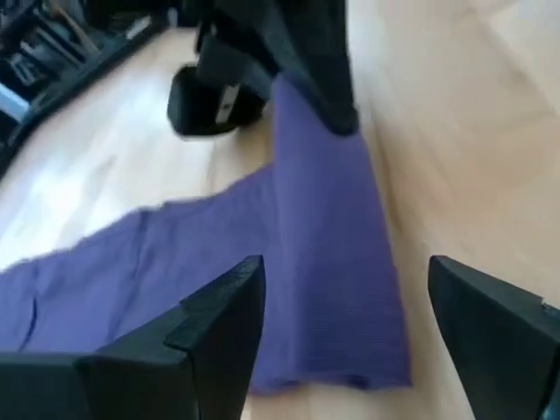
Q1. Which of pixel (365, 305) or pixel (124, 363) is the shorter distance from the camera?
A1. pixel (124, 363)

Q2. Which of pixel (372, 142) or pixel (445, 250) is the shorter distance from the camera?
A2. pixel (445, 250)

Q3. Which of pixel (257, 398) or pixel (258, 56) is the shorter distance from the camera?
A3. pixel (257, 398)

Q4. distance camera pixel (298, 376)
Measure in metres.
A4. roughly 0.127 meters

